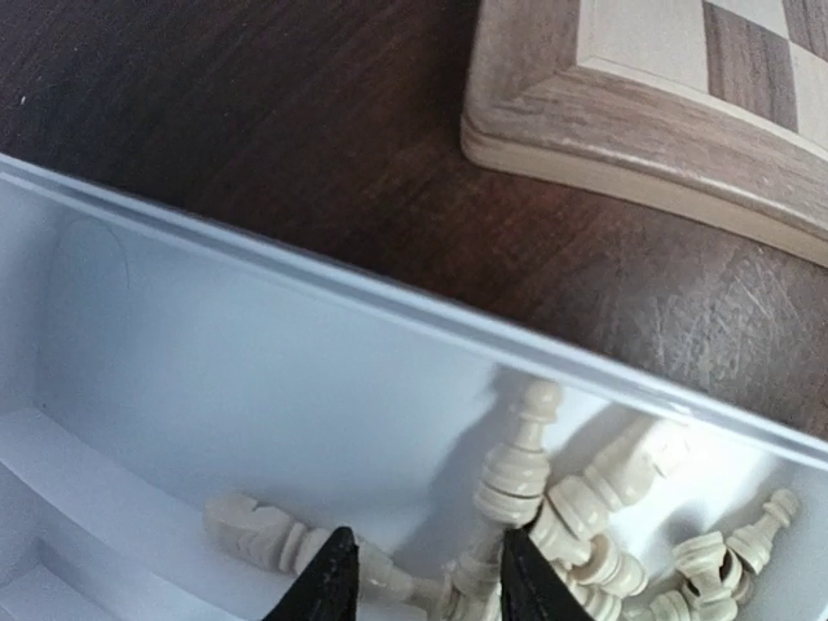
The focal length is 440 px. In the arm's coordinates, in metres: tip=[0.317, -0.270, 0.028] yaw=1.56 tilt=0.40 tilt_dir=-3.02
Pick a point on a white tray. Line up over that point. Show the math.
White tray: at (188, 361)
Spot straight below the gripper: (433, 521)
Offset right in the image ≈ -0.068 m
Offset up in the image ≈ 0.042 m
Image right, in the arm's axes = (cos(yaw), sin(yaw)) = (cos(1.56), sin(1.56)) = (0.011, 1.000)
Image up, in the arm's axes = (-sin(yaw), cos(yaw)) = (-1.000, 0.011)
Move = offset right * image right + offset up * image up = -0.068 * (0.011, 1.000) + 0.042 * (-1.000, 0.011) = (-0.043, -0.068) m
Target = tip + move = (0.317, -0.270) + (-0.043, -0.068) = (0.274, -0.338) m
Length of the move = sqrt((-0.043)^2 + (-0.068)^2) = 0.080 m
Lined up before the move (within 0.02 m)? 0.080 >= 0.02, so no
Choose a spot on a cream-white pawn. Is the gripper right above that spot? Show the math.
Cream-white pawn: at (752, 542)
Spot straight below the gripper: (433, 521)
Offset right in the image ≈ 0.095 m
Offset up in the image ≈ -0.011 m
Image right, in the arm's axes = (cos(yaw), sin(yaw)) = (cos(1.56), sin(1.56)) = (0.011, 1.000)
Image up, in the arm's axes = (-sin(yaw), cos(yaw)) = (-1.000, 0.011)
Move = offset right * image right + offset up * image up = 0.095 * (0.011, 1.000) + (-0.011) * (-1.000, 0.011) = (0.012, 0.095) m
Target = tip + move = (0.317, -0.270) + (0.012, 0.095) = (0.329, -0.175) m
Length of the move = sqrt(0.012^2 + 0.095^2) = 0.096 m
Lined up (within 0.02 m)? 0.096 >= 0.02, so no
